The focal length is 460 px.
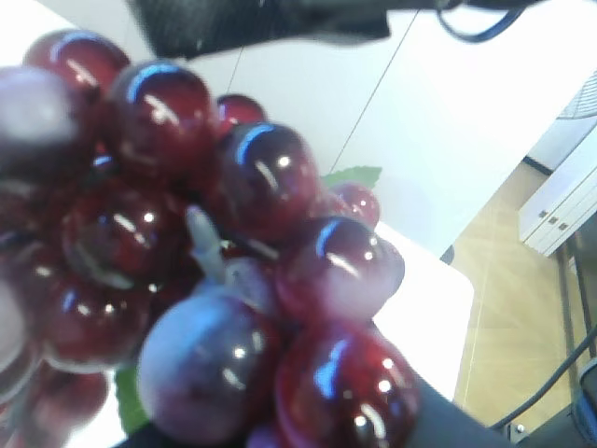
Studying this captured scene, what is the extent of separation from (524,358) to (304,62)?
53.06 inches

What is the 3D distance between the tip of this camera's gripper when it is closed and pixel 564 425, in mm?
423

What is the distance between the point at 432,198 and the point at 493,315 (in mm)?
950

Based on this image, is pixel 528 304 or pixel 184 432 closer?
pixel 184 432

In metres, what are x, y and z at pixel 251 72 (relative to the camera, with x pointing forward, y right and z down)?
(1.130, -0.117, -0.335)

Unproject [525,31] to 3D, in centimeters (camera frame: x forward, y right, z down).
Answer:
(84.6, 41.4, -32.4)

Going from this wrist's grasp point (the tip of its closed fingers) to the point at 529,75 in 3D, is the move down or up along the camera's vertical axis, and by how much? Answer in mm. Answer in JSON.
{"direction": "up", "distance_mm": 285}

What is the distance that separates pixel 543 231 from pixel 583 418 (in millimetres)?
2082

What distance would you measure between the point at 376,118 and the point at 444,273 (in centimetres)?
42.9

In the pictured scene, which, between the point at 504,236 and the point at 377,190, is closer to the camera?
the point at 377,190

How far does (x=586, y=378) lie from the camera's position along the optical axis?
0.42 m

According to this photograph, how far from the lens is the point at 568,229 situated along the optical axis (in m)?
2.21

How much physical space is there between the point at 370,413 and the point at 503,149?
1.02 metres

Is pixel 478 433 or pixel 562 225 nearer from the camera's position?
pixel 478 433

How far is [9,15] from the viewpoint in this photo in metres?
0.93

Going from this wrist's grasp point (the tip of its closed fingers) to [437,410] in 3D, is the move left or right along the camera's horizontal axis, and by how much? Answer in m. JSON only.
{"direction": "right", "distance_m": 0.019}

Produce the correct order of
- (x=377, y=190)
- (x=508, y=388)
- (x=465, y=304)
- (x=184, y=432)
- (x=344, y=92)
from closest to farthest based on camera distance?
(x=184, y=432) < (x=465, y=304) < (x=344, y=92) < (x=377, y=190) < (x=508, y=388)

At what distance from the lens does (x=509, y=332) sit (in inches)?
69.88

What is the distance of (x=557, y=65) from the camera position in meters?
0.85

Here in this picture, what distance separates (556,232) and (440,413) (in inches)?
98.21

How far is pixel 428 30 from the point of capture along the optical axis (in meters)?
0.93

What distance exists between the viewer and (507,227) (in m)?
2.55

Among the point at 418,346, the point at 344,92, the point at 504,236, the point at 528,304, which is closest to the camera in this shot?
the point at 418,346

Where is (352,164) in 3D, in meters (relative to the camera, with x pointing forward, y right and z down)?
(1.146, 0.133, -0.110)

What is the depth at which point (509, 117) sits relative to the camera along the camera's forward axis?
93.6 centimetres

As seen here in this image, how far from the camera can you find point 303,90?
43.30 inches

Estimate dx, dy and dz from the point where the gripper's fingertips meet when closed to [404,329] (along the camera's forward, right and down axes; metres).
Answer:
(0.516, 0.143, 0.134)
